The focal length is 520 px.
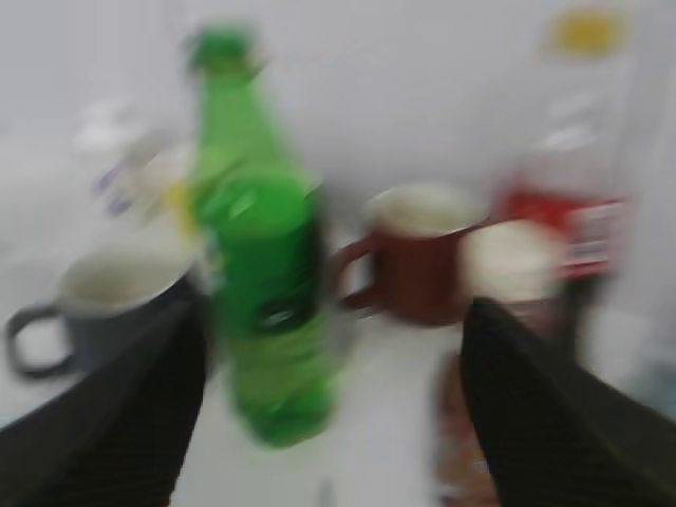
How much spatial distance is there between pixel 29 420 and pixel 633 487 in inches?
3.10

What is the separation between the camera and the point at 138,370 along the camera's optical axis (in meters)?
0.088

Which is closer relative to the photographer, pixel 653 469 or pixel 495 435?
pixel 653 469

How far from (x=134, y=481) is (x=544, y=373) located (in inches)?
2.71

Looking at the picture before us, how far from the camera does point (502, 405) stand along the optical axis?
9.8 centimetres

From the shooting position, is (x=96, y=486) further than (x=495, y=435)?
No

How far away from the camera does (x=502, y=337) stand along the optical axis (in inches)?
3.87

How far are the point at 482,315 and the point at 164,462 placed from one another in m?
0.068

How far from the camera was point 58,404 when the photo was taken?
0.080m

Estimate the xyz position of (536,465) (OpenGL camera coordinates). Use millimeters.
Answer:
(31, -37, -83)

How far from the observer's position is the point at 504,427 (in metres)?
0.097

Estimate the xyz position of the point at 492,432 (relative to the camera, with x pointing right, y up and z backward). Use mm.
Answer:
(30, -39, -103)

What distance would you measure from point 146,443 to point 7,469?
0.095 feet

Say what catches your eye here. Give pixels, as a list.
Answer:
- tall green plastic bottle (259,265)

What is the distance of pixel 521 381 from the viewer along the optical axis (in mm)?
89

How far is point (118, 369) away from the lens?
0.089 metres

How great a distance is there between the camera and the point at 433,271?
0.355 meters
